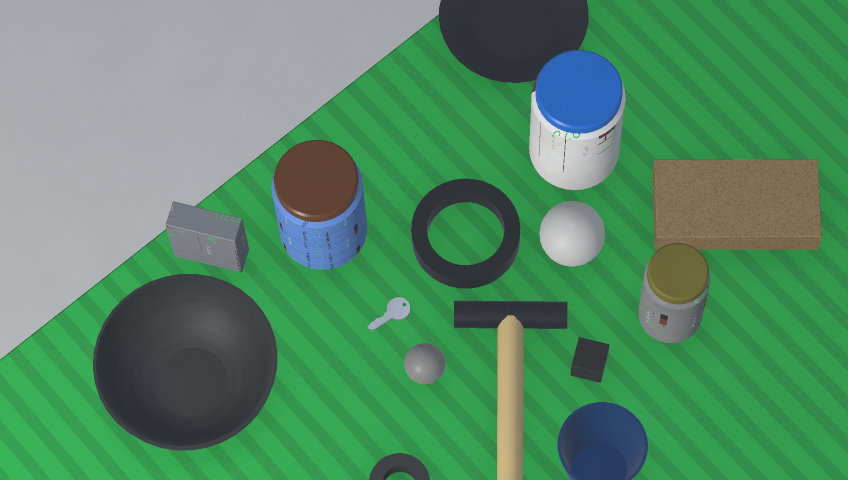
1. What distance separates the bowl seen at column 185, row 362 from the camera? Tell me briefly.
Around 2.61 metres.
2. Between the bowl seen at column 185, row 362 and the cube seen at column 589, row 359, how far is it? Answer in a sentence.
The distance is about 0.39 metres.
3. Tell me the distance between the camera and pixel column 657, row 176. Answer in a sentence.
I'd estimate 2.64 metres.
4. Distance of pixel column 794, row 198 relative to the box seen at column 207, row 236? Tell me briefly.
About 0.57 metres, straight-line.
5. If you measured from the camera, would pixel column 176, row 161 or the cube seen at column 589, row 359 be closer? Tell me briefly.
The cube seen at column 589, row 359, I think.
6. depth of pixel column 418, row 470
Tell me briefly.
Around 2.55 metres.
